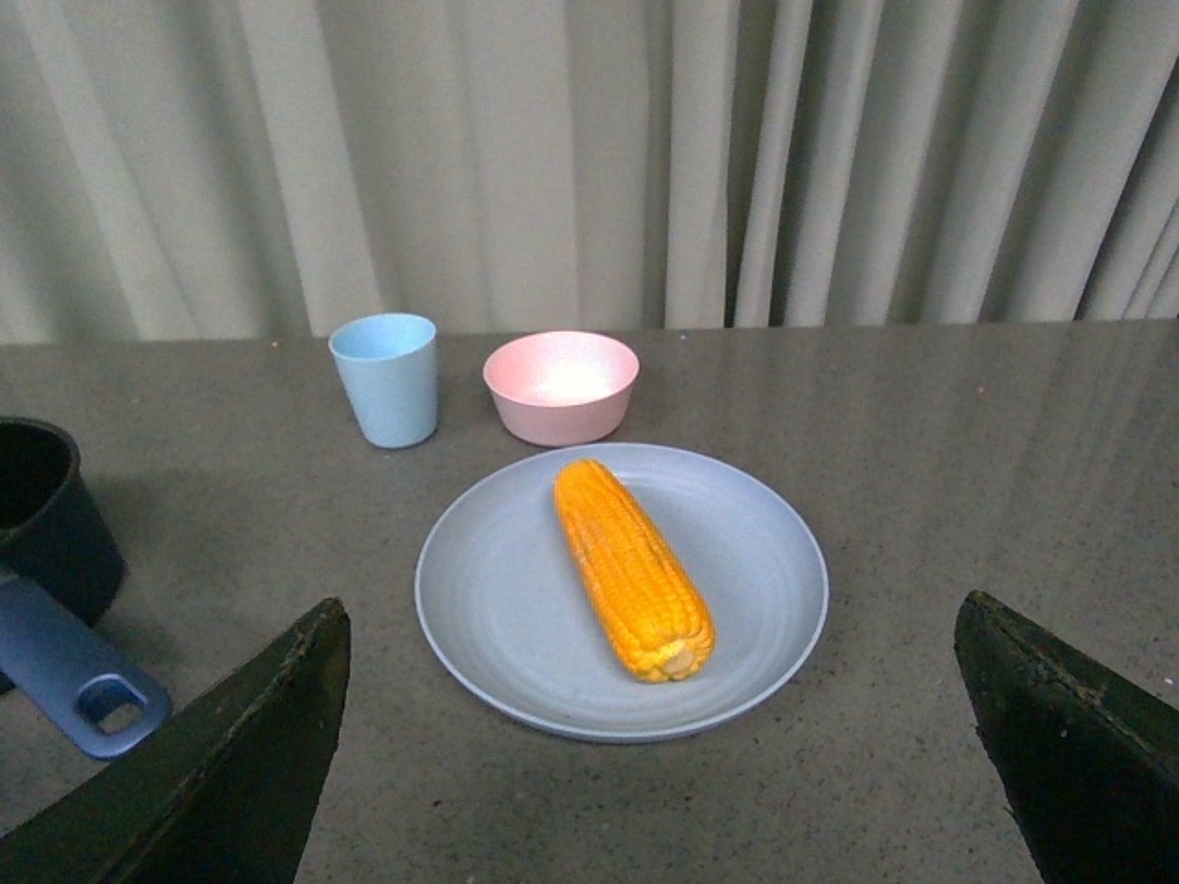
**Length of the pale blue cup (longest side)?
[a] 3 inches [b] 6 inches [c] 4 inches**
c

**Could you tell me the width of the corn?
[a] 1 inch [b] 9 inches [c] 4 inches [d] 2 inches**
d

**Would a 4 inches slot accommodate the pale blue cup widthwise?
[a] Yes [b] No**
a

